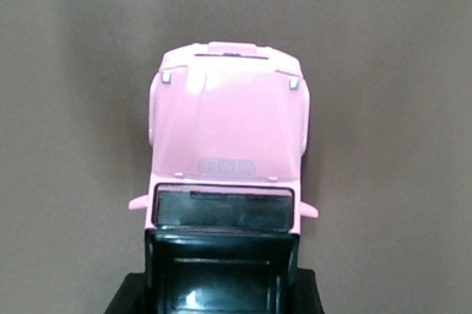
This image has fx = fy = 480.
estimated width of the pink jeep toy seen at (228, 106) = 0.05 m
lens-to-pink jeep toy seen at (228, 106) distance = 0.14 m
